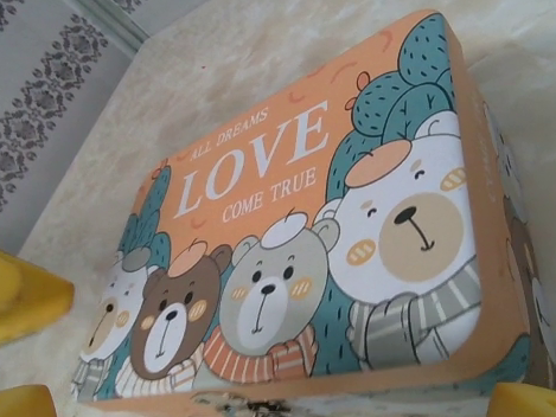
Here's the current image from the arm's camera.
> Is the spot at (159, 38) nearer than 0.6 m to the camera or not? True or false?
False
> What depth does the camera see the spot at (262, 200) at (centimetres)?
Roughly 17.0 cm
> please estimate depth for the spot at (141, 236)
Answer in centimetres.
Roughly 22.3 cm
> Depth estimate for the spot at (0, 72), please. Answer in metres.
Roughly 0.704 m
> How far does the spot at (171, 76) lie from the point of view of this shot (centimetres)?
Roughly 58.1 cm
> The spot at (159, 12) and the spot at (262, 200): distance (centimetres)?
Roughly 70.3 cm
